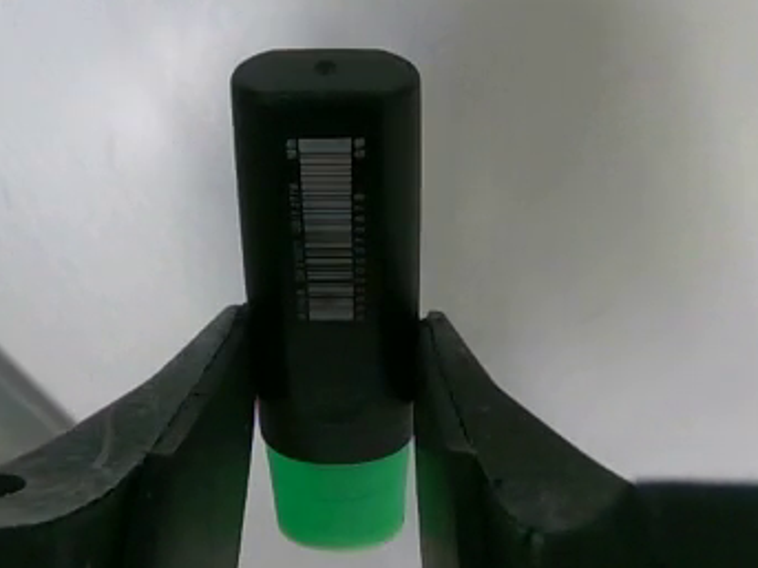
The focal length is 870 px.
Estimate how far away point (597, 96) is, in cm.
17.7
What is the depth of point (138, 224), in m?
0.198
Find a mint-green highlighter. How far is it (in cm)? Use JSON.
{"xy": [328, 122], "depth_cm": 11.6}
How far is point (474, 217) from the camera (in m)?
0.196
